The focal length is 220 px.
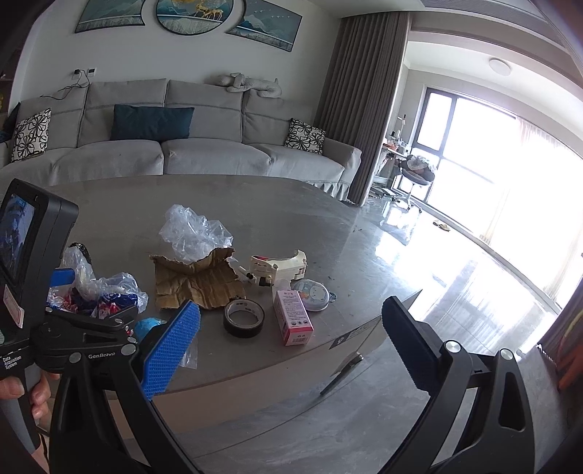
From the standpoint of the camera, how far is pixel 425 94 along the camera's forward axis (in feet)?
9.311

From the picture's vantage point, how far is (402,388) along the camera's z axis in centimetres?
58.0

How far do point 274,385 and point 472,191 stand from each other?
3.820 metres

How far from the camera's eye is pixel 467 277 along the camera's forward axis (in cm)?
149.4

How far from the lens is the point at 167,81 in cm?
136.0

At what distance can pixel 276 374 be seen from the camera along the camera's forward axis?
236 millimetres

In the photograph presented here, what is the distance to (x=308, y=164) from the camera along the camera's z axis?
1693 millimetres

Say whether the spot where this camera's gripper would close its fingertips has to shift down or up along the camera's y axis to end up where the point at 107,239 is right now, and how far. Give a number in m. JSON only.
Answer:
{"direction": "up", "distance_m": 0.038}

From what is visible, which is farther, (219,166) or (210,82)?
(210,82)

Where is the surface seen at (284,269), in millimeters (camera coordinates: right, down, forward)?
(-9, 41, 313)

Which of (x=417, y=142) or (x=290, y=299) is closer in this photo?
(x=290, y=299)

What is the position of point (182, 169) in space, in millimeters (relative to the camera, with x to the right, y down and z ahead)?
(-639, -418, 1171)

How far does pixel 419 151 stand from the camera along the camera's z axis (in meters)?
3.278

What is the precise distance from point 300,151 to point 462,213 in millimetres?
2868

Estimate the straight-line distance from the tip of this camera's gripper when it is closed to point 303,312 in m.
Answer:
0.133

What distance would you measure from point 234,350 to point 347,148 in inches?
81.08

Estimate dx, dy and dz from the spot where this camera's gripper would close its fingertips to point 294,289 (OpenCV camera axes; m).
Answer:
(0.005, 0.033, 0.181)

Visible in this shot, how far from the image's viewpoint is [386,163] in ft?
11.232

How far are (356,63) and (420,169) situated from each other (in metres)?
1.754

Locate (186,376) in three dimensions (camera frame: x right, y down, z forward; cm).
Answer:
(-10.1, 13.2, 17.2)

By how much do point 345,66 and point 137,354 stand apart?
2.903m

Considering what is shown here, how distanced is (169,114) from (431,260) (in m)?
2.366

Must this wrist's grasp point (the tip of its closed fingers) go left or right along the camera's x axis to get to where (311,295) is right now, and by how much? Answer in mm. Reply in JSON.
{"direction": "right", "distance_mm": 28}

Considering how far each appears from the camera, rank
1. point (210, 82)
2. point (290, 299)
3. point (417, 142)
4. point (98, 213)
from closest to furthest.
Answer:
point (290, 299)
point (98, 213)
point (210, 82)
point (417, 142)

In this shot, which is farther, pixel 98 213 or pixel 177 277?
pixel 98 213

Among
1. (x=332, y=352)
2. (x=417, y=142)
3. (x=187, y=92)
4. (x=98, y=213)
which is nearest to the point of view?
(x=332, y=352)

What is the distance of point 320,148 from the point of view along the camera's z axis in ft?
6.763
